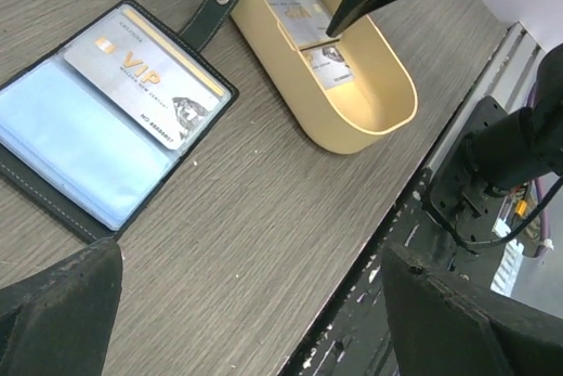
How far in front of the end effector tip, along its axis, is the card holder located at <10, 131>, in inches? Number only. 3.9
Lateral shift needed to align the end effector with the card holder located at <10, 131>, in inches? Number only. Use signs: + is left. 5.0
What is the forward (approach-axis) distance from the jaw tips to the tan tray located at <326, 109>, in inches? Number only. 7.0
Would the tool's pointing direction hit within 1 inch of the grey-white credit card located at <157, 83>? no
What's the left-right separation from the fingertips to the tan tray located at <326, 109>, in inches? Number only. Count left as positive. -2.0
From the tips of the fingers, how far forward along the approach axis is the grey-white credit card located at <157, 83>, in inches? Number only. 6.4
